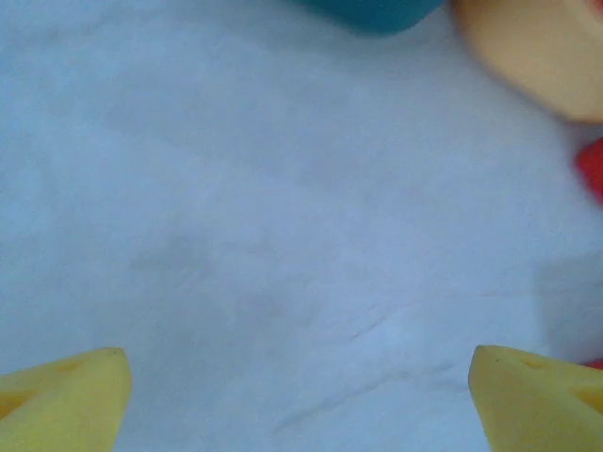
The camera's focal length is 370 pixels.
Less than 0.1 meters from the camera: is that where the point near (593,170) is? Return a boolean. False
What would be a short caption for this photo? Gripper view of a marbled surface
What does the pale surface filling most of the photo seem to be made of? It looks like marble or a marble-patterned material.
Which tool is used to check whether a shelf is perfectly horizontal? A spirit level
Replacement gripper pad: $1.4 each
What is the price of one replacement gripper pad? One replacement gripper pad costs $1.4.
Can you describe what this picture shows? Two yellow gripper fingers frame a pale, veined surface, with blurry teal, tan and red objects near the top and right edges.
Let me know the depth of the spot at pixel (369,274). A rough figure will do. Roughly 0.19 meters from the viewpoint.
